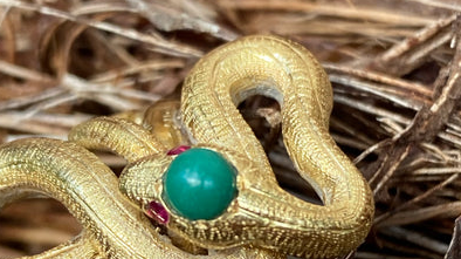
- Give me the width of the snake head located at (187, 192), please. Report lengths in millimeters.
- Probably around 8mm.
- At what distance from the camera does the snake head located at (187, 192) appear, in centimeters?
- That's 10.0cm.
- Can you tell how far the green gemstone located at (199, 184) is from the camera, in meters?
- The depth is 0.100m.
